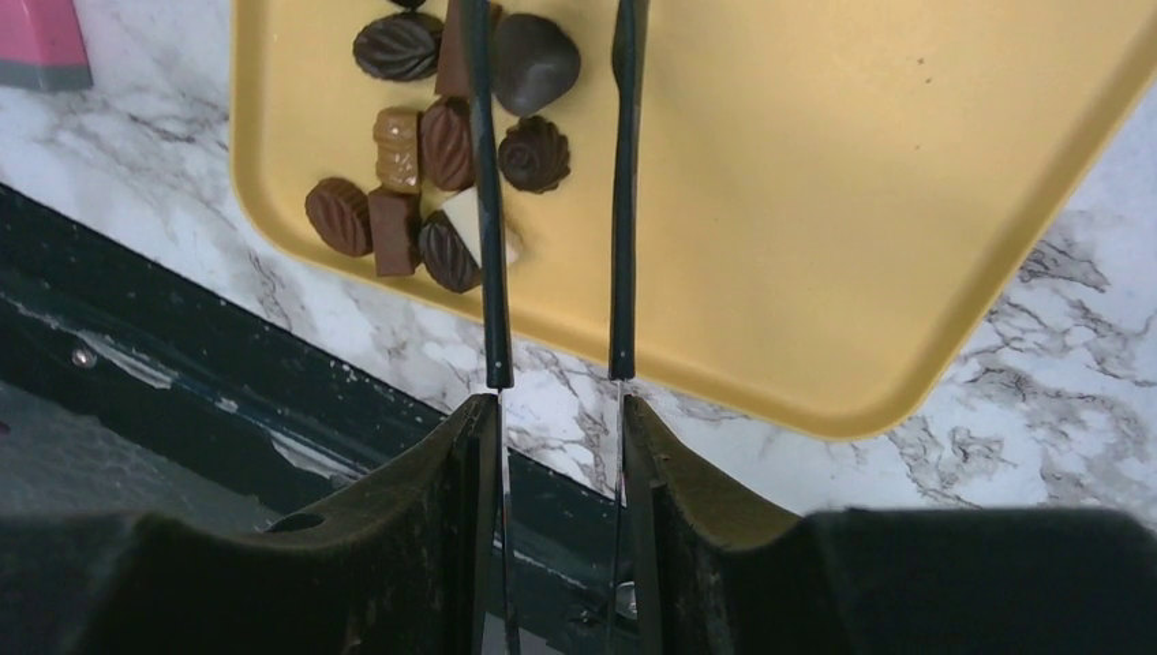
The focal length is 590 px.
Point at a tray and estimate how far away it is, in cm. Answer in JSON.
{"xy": [877, 133], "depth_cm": 21.4}
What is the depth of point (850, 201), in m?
0.226
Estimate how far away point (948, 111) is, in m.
0.207
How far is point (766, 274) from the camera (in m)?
0.244
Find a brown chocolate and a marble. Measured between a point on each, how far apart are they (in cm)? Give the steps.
Brown chocolate: at (396, 219), depth ≈ 23.7 cm
Marble: at (1026, 433), depth ≈ 26.2 cm
Offset in the image plane ≈ 28.8 cm
Depth offset = 26.2 − 23.7 = 2.5 cm
Distance = √(offset in the image plane² + depth offset²) = √(28.8² + 2.5²) = 28.9 cm
